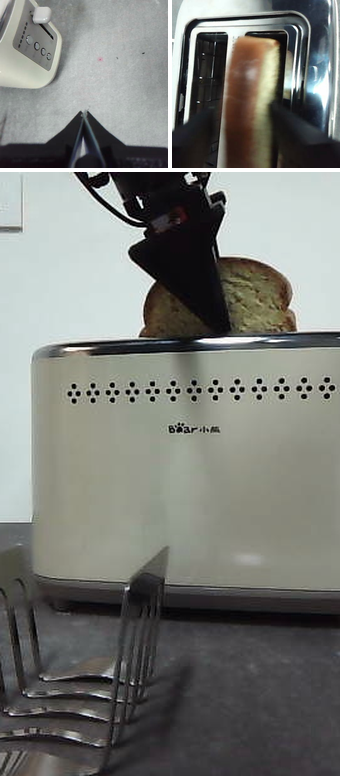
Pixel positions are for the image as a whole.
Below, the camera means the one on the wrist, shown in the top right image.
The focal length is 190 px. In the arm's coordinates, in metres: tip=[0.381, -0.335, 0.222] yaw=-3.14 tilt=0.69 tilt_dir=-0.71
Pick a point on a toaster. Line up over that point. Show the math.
Toaster: at (323, 52)
Going straight down, the gripper lands at: (243, 106)
Gap right in the image ≈ 0.050 m
Gap up in the image ≈ 0.038 m
Image right, in the arm's axes = (cos(yaw), sin(yaw)) = (cos(-3.14), sin(-3.14)) = (-1.000, -0.002)
Image up, in the arm's axes = (-sin(yaw), cos(yaw)) = (0.002, -1.000)
Move = gap right * image right + gap up * image up = 0.050 * (-1.000, -0.002) + 0.038 * (0.002, -1.000) = (-0.050, -0.038) m
Goal = tip + move = (0.381, -0.335) + (-0.050, -0.038) = (0.331, -0.373) m
Length of the move = sqrt((-0.050)^2 + (-0.038)^2) = 0.063 m
Lined up to begin with (within 0.02 m)? 0.063 >= 0.02, so no
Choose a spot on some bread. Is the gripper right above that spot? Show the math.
Bread: at (251, 93)
Going straight down, the gripper lands at: (243, 106)
Gap right in the image ≈ 0.006 m
Gap up in the image ≈ 0.010 m
Image right, in the arm's axes = (cos(yaw), sin(yaw)) = (cos(-3.14), sin(-3.14)) = (-1.000, -0.002)
Image up, in the arm's axes = (-sin(yaw), cos(yaw)) = (0.002, -1.000)
Move = gap right * image right + gap up * image up = 0.006 * (-1.000, -0.002) + 0.010 * (0.002, -1.000) = (-0.006, -0.010) m
Goal = tip + move = (0.381, -0.335) + (-0.006, -0.010) = (0.375, -0.345) m
Length of the move = sqrt((-0.006)^2 + (-0.010)^2) = 0.012 m
Lined up (within 0.02 m)? 0.012 < 0.02, so yes
